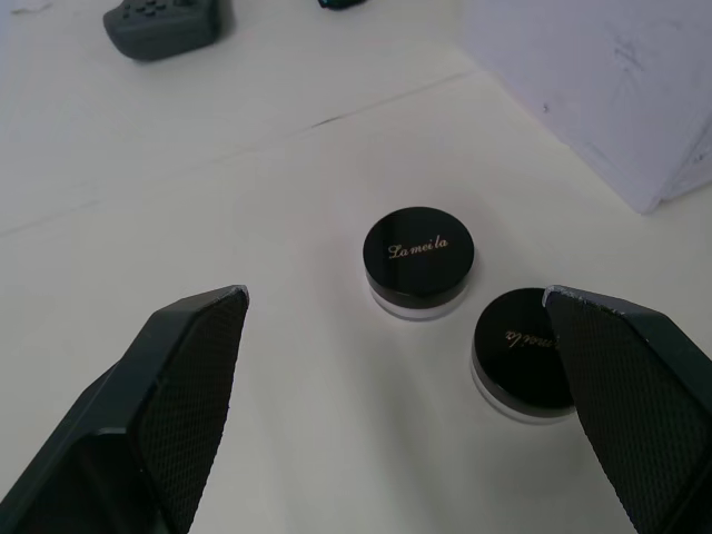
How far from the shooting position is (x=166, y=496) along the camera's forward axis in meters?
0.062

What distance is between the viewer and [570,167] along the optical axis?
0.258 metres

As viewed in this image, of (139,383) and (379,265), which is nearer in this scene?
(139,383)

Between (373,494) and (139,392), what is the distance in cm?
14.3

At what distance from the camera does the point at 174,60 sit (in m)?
0.379

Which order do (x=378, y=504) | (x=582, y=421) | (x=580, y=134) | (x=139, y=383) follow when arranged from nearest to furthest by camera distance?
(x=139, y=383) → (x=582, y=421) → (x=378, y=504) → (x=580, y=134)

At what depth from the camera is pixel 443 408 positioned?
189mm

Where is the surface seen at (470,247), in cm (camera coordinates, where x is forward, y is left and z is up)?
(20.6, -5.4, 0.7)

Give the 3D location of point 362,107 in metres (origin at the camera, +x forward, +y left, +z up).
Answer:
(0.312, -0.005, 0.111)

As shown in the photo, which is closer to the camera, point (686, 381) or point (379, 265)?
point (686, 381)

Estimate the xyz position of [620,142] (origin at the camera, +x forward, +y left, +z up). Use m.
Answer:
(0.226, -0.139, 0.063)

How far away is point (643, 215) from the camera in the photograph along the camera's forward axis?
0.778ft

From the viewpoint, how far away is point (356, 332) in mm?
218

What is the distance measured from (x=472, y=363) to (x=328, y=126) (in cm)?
18.9

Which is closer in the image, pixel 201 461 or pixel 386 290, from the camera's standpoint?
pixel 201 461

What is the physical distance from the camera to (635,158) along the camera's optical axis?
0.222 metres

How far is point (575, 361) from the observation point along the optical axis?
0.087 meters

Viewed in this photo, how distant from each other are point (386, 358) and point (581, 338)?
129 mm

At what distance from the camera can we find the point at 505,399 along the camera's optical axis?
170mm

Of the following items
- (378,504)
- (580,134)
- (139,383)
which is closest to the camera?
(139,383)

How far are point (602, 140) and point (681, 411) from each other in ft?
0.704

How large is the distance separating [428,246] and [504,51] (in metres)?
0.166

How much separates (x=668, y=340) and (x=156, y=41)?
16.23 inches
